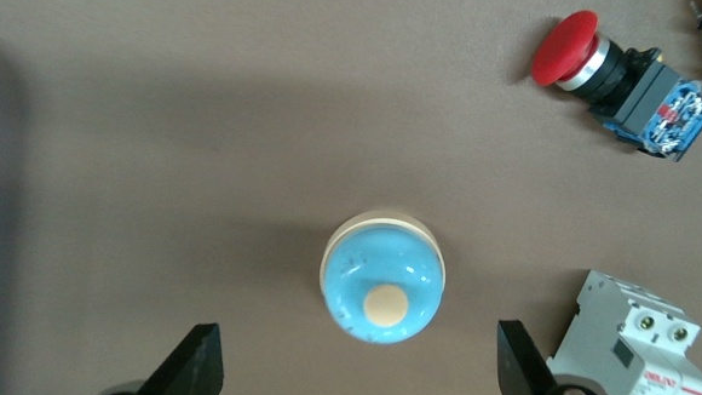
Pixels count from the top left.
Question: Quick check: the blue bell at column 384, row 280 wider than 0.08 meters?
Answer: no

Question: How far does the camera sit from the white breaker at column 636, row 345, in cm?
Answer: 21.0 centimeters

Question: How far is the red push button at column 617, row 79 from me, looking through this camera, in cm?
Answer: 20.6 centimeters

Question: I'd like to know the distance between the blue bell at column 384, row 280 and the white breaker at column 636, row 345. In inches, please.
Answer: 4.6 inches

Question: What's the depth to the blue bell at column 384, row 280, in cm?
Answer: 21.2 centimeters

